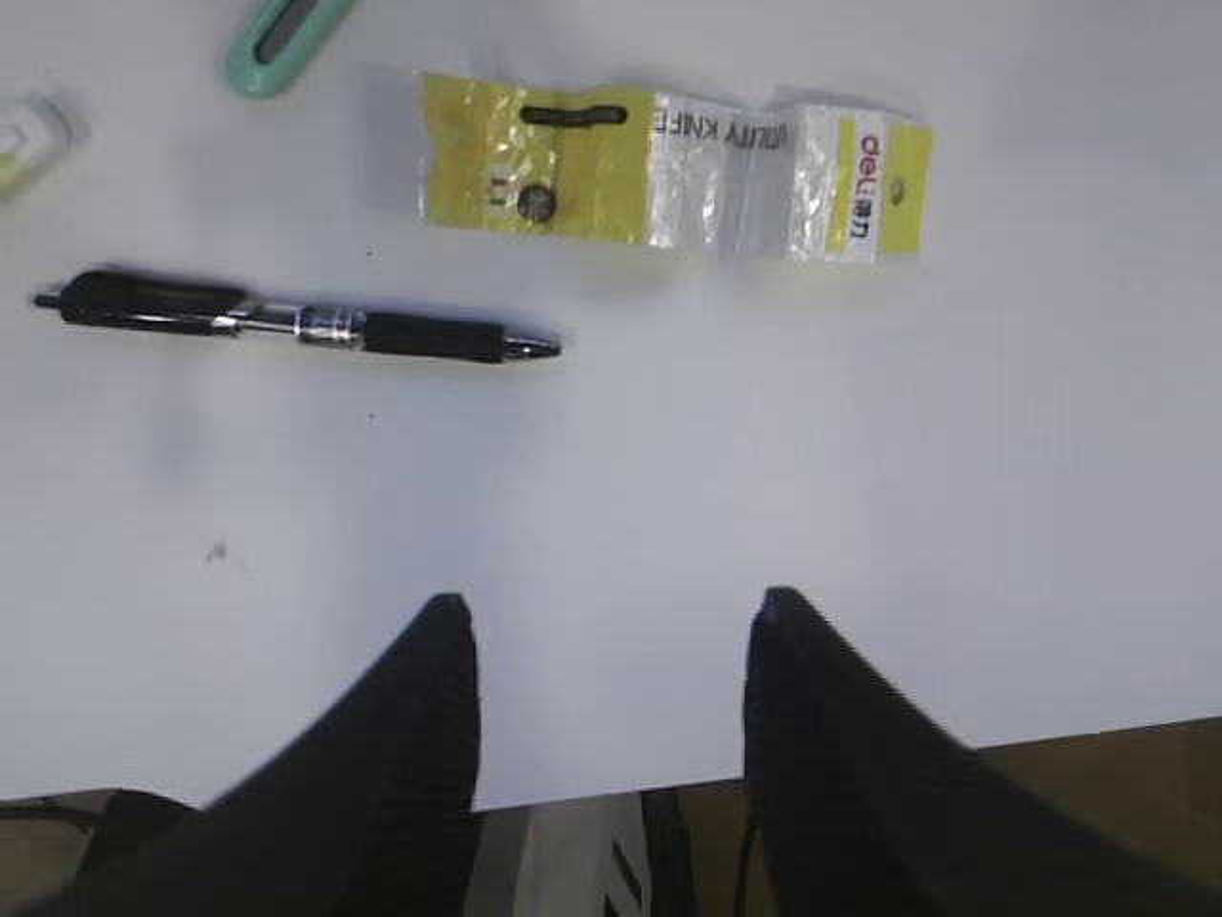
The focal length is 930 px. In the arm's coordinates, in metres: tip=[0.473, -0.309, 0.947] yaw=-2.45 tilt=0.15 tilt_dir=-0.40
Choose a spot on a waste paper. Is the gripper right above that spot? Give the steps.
Waste paper: pixel (669, 161)
Where the gripper would land: (632, 357)
Offset right in the picture ~ 0.010 m
Offset up in the picture ~ 0.054 m
Picture right, in the arm's axes = (cos(yaw), sin(yaw)) = (cos(-2.45), sin(-2.45)) = (-0.770, -0.638)
Picture up, in the arm's axes = (-sin(yaw), cos(yaw)) = (0.638, -0.770)
Move = offset right * picture right + offset up * picture up = 0.010 * (-0.770, -0.638) + 0.054 * (0.638, -0.770) = (0.027, -0.048) m
New position = tip + move = (0.473, -0.309) + (0.027, -0.048) = (0.500, -0.357) m
Distance to move = sqrt(0.027**2 + (-0.048)**2) = 0.055 m
Lined up (within 0.02 m)? 0.055 >= 0.02, so no
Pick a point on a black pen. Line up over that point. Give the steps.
Black pen: pixel (308, 321)
Where the gripper would land: (632, 357)
Offset right in the picture ~ -0.088 m
Offset up in the picture ~ 0.011 m
Picture right, in the arm's axes = (cos(yaw), sin(yaw)) = (cos(-2.45), sin(-2.45)) = (-0.770, -0.638)
Picture up, in the arm's axes = (-sin(yaw), cos(yaw)) = (0.638, -0.770)
Move = offset right * picture right + offset up * picture up = -0.088 * (-0.770, -0.638) + 0.011 * (0.638, -0.770) = (0.075, 0.048) m
New position = tip + move = (0.473, -0.309) + (0.075, 0.048) = (0.548, -0.261) m
Distance to move = sqrt(0.075**2 + 0.048**2) = 0.089 m
Lined up before moving (within 0.02 m)? 0.089 >= 0.02, so no
